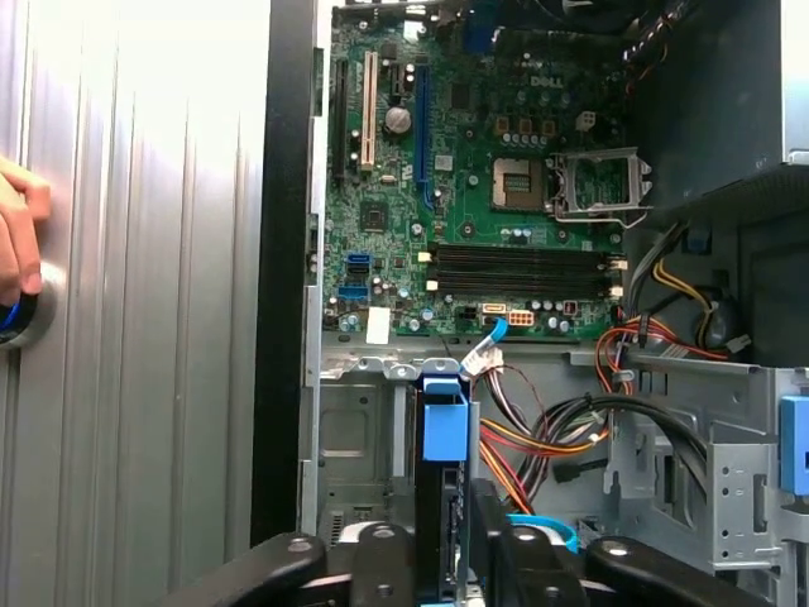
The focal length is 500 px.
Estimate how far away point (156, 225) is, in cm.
37.7
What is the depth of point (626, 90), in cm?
39.5
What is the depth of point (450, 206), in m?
0.38
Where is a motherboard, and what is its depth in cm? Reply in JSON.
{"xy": [487, 176], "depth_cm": 38.4}
